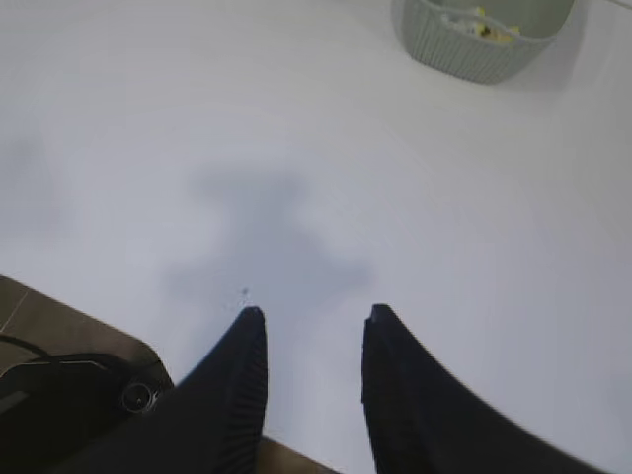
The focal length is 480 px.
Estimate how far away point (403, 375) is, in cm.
8.5
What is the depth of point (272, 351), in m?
0.41
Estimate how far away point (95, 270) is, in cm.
42.4
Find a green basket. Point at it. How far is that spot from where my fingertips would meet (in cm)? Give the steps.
Where the fingertips would meet: pixel (313, 319), depth ≈ 12.1 cm
Green basket: pixel (464, 44), depth ≈ 46.1 cm
Ahead = object depth − fingertip depth = 46.1 − 12.1 = 34.0 cm
Right of the fingertips ≈ 14.0 cm
Down from the fingertips ≈ -19.0 cm
Straight-line distance = √(ahead² + right² + down²) = √(34.0² + 14.0² + (-19.0)²) = 41.4 cm
